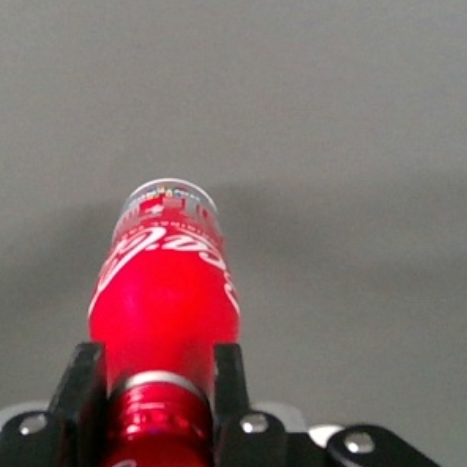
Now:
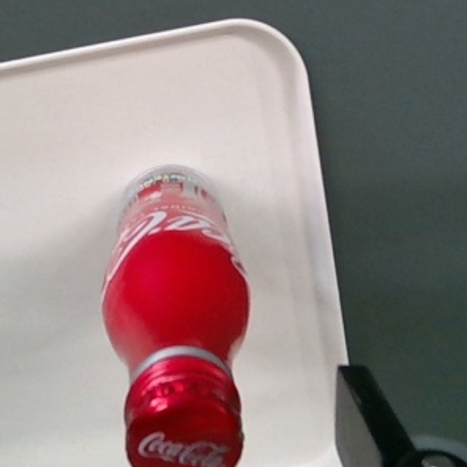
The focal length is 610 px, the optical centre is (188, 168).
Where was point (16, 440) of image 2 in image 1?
out of view
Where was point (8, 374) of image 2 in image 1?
out of view
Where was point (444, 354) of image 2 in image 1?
out of view
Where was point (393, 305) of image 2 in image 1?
out of view
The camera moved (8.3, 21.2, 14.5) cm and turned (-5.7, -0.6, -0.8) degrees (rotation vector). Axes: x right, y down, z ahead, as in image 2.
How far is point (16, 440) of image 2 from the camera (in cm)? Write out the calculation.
In image 1: out of view, so can't triangulate
Depth ≈ 34.5 cm
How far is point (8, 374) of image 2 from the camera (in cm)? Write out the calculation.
In image 1: out of view, so can't triangulate
Depth ≈ 33.5 cm
